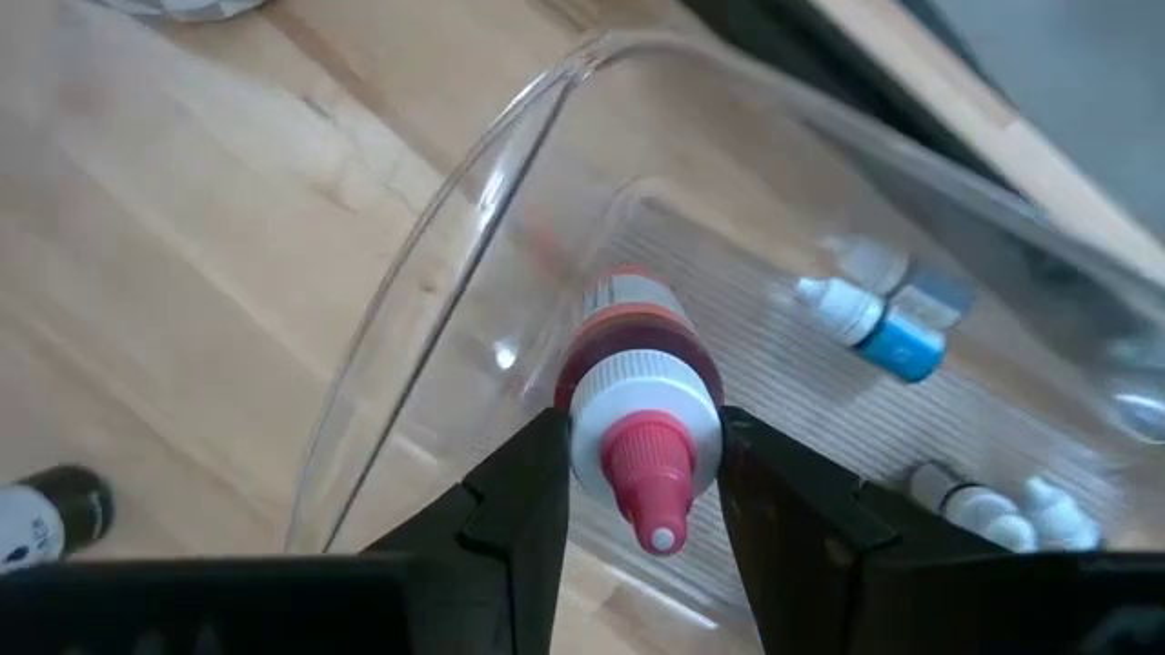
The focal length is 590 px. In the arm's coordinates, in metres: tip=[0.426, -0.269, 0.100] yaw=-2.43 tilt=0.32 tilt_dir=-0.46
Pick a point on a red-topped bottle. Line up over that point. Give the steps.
Red-topped bottle: at (634, 410)
Spot straight below the gripper: (644, 429)
Gap right in the picture ≈ -0.001 m
Gap up in the picture ≈ 0.006 m
Picture right, in the arm's axes = (cos(yaw), sin(yaw)) = (cos(-2.43), sin(-2.43)) = (-0.757, -0.653)
Picture up, in the arm's axes = (-sin(yaw), cos(yaw)) = (0.653, -0.757)
Move = gap right × picture right + gap up × picture up = -0.001 × (-0.757, -0.653) + 0.006 × (0.653, -0.757) = (0.005, -0.004) m
Goal = tip + move = (0.426, -0.269) + (0.005, -0.004) = (0.431, -0.273) m
Distance to move = √(0.005² + (-0.004)²) = 0.006 m
Lined up already (within 0.02 m)? 0.006 < 0.02, so yes
